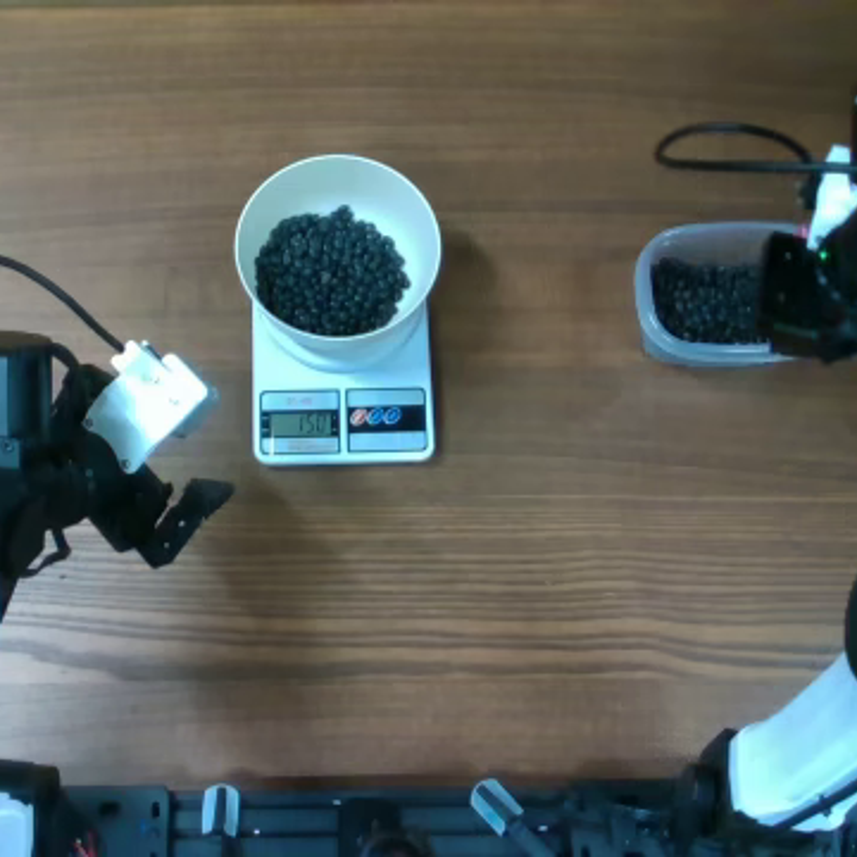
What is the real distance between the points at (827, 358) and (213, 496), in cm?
42.5
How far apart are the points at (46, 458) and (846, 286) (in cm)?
50.1
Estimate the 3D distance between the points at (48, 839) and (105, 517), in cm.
20.8
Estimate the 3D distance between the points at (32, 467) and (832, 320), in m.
0.513
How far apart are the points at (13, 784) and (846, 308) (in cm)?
60.1
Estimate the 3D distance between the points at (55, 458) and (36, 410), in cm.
5.6
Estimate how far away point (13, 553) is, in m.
0.573
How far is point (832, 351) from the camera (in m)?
0.727
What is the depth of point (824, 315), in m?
0.699
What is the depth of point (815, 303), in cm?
70.0
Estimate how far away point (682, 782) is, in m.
0.729
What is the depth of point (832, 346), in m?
0.728
